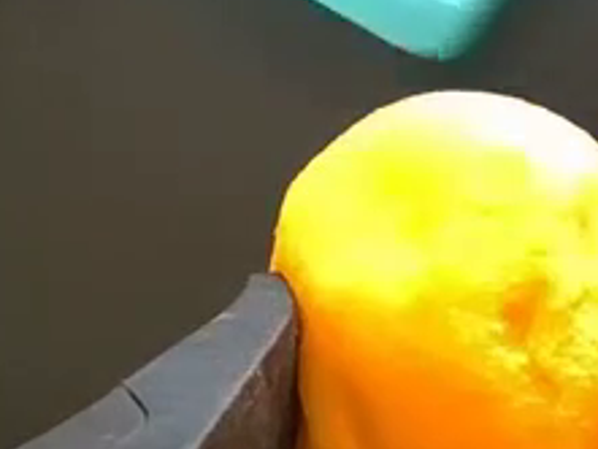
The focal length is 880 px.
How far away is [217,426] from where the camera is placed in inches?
2.89

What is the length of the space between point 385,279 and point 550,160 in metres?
0.02

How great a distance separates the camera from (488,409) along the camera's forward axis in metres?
0.09

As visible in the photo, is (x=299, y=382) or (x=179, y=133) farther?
(x=179, y=133)

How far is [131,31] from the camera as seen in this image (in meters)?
0.34

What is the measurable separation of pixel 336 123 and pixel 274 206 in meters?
0.04

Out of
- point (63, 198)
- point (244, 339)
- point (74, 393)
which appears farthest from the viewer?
point (63, 198)

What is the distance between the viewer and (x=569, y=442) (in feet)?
0.28

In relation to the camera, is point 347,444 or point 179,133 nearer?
point 347,444

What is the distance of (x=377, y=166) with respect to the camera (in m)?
0.10

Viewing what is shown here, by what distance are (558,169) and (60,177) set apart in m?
0.25

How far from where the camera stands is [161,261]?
0.30m

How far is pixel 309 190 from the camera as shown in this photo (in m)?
0.11

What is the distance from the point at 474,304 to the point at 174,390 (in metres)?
0.03

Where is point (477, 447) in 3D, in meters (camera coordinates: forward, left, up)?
(0.085, -0.018, -0.022)

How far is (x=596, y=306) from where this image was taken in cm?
8.9

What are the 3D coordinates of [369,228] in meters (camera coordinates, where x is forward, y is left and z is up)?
(0.096, -0.008, 0.000)
